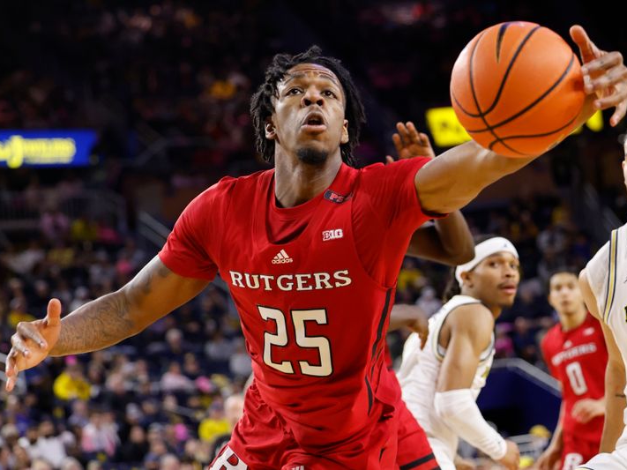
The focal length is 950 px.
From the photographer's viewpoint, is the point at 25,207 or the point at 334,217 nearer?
the point at 334,217

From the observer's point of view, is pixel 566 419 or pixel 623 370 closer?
pixel 623 370

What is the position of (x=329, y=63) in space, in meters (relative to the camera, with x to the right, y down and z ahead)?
(0.07, -0.74, 4.06)

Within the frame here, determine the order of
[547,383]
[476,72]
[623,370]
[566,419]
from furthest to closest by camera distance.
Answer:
[547,383] → [566,419] → [623,370] → [476,72]

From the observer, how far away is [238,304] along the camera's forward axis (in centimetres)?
394

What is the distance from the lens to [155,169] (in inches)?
738

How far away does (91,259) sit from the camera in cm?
1601

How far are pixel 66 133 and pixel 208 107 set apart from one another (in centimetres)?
312

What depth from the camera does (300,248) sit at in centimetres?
359

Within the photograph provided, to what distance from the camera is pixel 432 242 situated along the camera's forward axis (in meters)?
4.11

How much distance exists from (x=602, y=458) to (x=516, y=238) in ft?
46.0

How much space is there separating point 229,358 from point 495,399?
4.12 m

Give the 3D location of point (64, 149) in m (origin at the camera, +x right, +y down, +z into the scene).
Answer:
(-4.77, -1.64, 18.16)

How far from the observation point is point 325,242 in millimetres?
3543

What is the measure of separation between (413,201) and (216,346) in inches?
441

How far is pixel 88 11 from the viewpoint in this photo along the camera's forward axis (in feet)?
70.9

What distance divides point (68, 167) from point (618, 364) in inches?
605

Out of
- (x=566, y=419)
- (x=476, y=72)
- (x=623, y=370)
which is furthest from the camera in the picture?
(x=566, y=419)

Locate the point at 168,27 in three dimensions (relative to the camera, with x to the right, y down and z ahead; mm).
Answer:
(-3263, -4675, 21356)

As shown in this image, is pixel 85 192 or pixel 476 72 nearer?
pixel 476 72

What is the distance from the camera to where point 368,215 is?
3.53 m

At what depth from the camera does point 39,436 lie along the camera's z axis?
423 inches

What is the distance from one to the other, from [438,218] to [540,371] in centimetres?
1141
